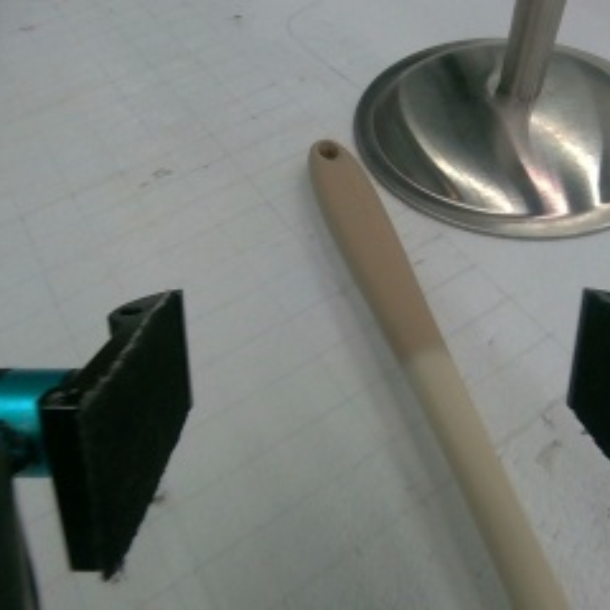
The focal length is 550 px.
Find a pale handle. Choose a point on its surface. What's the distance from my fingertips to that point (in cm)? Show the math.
Where the fingertips would meet: at (366, 346), depth: about 11.2 cm
Pale handle: at (362, 230), depth: about 20.6 cm
Ahead = object depth - fingertip depth = 20.6 - 11.2 = 9.4 cm
Right of the fingertips: about 0.6 cm
Down from the fingertips: about -3.7 cm
Distance = sqrt(ahead^2 + right^2 + down^2) = sqrt(9.4^2 + 0.6^2 + (-3.7)^2) = 10.1 cm
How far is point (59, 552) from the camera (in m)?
0.160
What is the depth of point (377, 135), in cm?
25.4
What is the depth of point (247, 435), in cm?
17.6
